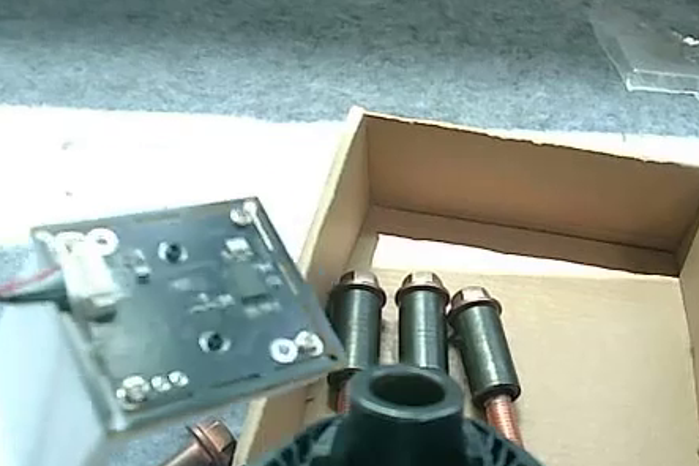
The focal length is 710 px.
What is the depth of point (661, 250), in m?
0.311
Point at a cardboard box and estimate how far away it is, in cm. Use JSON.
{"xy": [617, 259], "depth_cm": 30.7}
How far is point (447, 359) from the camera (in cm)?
25.0
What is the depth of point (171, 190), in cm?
30.7
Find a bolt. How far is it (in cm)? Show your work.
Position in the image: (474, 316)
Edges: (466, 372), (512, 361)
Span in pixels = √((512 - 466)² + (372 - 361)²) = 47 px
True span ≈ 1.7 cm
Distance = focal length · true span / span in pixels = 710 · 1.7 / 47 = 25.7 cm
